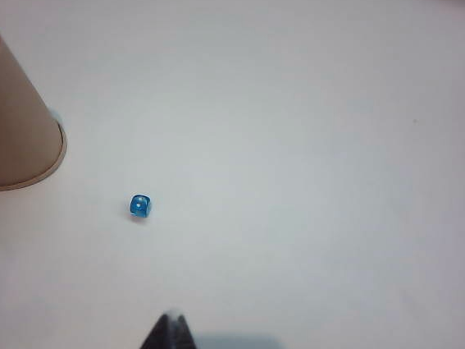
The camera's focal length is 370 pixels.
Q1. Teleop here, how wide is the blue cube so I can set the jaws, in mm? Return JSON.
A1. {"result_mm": 14}

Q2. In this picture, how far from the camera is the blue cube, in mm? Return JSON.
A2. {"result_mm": 252}

